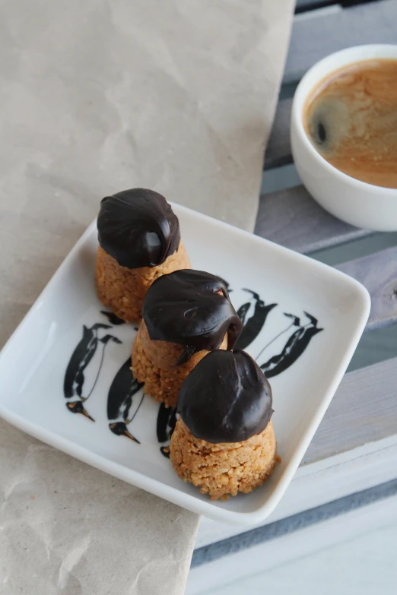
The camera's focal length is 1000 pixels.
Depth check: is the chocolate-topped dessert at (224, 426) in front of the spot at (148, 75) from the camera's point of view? yes
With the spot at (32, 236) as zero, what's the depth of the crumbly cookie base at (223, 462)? -10.9 centimeters
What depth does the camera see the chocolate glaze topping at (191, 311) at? 37.5 centimeters
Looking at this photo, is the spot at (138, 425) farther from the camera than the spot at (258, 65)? no
